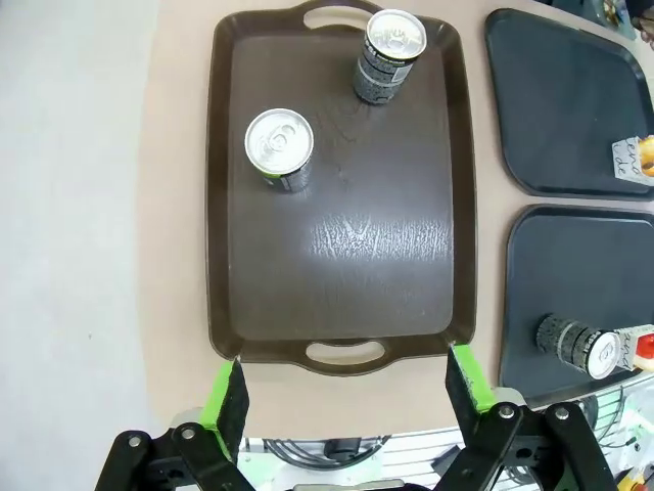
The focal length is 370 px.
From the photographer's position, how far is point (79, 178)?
36.4 cm

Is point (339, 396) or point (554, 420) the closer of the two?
point (554, 420)

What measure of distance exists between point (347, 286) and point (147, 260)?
227 millimetres

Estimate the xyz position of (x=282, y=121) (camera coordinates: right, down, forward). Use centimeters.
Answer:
(-3.9, -10.8, 26.4)

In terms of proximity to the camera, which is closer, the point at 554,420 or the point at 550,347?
the point at 554,420

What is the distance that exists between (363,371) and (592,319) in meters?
0.342

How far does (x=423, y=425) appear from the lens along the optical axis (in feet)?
1.383

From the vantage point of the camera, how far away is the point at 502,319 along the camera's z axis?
0.419 m

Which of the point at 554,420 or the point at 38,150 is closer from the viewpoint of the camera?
the point at 554,420

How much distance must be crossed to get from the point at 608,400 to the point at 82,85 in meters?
1.105

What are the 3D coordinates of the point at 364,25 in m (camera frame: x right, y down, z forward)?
(0.035, -0.282, 0.373)

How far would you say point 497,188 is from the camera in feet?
1.329

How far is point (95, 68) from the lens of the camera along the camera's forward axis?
353 millimetres

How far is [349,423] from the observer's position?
0.414 m

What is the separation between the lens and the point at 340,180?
0.387 m

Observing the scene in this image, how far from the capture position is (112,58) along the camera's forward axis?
0.354m

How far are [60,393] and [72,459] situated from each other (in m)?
0.118

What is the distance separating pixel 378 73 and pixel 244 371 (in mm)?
340

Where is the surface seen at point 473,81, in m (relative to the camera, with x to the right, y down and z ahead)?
(0.170, -0.223, 0.392)

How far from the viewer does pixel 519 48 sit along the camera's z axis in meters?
0.392

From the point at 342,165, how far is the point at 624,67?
0.521 m
